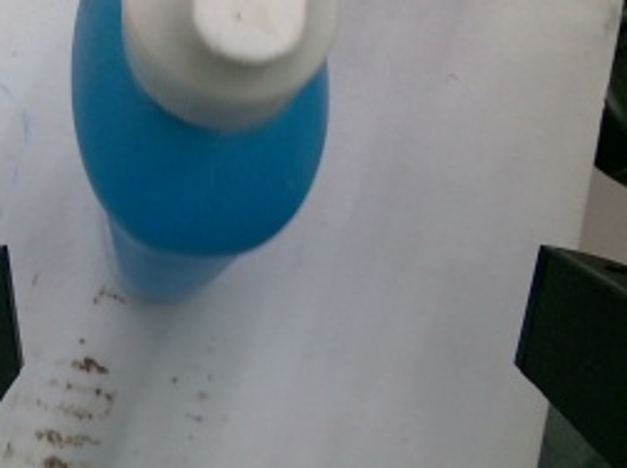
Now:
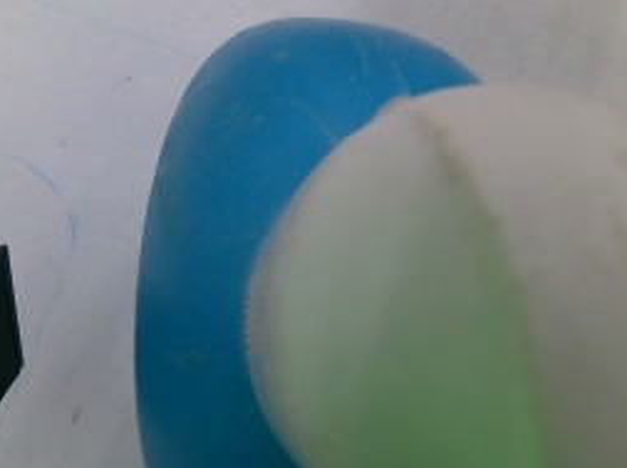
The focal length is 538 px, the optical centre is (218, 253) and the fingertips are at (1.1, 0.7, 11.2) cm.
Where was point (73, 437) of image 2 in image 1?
[33, 296]
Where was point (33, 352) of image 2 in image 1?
out of view
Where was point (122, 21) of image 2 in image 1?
out of view
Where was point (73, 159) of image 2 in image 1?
[22, 67]
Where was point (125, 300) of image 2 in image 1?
[71, 185]
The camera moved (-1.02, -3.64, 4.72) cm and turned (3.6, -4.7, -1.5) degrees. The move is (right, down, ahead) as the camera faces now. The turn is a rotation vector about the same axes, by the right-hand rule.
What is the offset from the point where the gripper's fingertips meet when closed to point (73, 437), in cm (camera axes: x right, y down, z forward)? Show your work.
In image 1: (33, 296)
Lens distortion: small
With the camera's turn undone = (33, 296) rotated by (-3.6, 4.7, 1.5) degrees = (79, 325)
Disparity in y = 325 − 437 = -112 px
Pixels from centre = 325 − 253 = 72 px
Depth = (focal length × move down − pixels from centre × move ahead) ÷ disparity = (538 × (-3.64) − 72 × 4.72) ÷ (-112) = (-1958.32 − 339.84) ÷ (-112) = -2298.16 ÷ (-112) = 20.5 cm
Right of the camera = (x − centre x) × depth ÷ focal length = (73 − 218) × 20.5 ÷ 538 = -5.5 cm
Down from the camera = (y − centre y) × depth ÷ focal length = (437 − 253) × 20.5 ÷ 538 = 7.0 cm
Offset = (right, down, depth) − fingertips = (-5.5, 7.0, 20.5) − (1.1, 0.7, 11.2) = (-6.6, 6.3, 9.3) cm
Between the fingers? no
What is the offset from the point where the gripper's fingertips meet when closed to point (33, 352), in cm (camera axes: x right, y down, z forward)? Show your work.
In image 1: out of view, so can't triangulate
Depth ≈ 20.6 cm
Right of the camera = (x − centre x) × depth ÷ focal length = (33 − 218) × 20.6 ÷ 538 = -7.1 cm
Down from the camera = (y − centre y) × depth ÷ focal length = (352 − 253) × 20.6 ÷ 538 = 3.8 cm
Offset = (right, down, depth) − fingertips = (-7.1, 3.8, 20.6) − (1.1, 0.7, 11.2) = (-8.2, 3.1, 9.4) cm
Between the fingers? no
